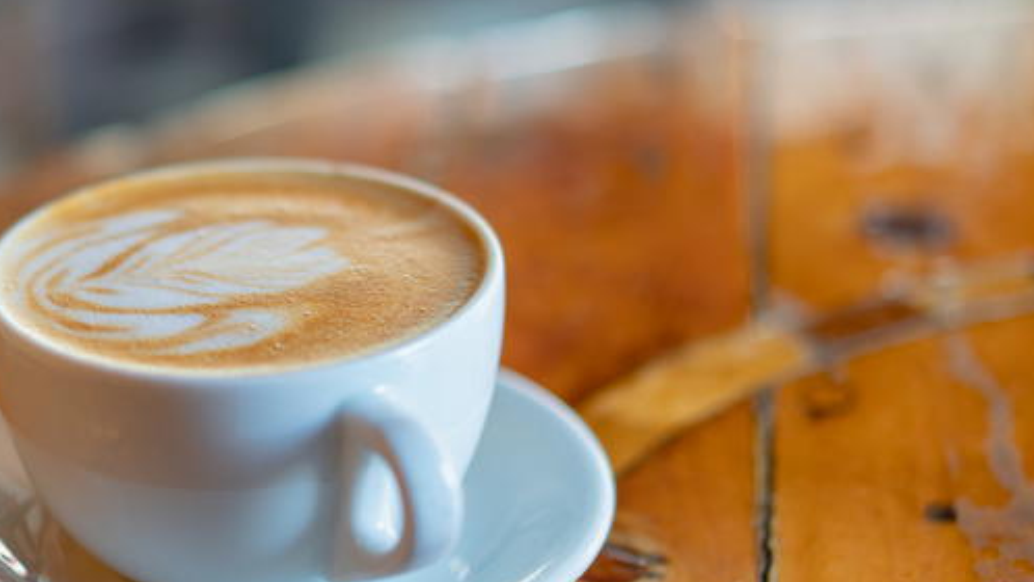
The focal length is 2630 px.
estimated depth of the cup rim: 51.3 centimeters
width of the coffee cup handle in scene: 2.3 centimeters
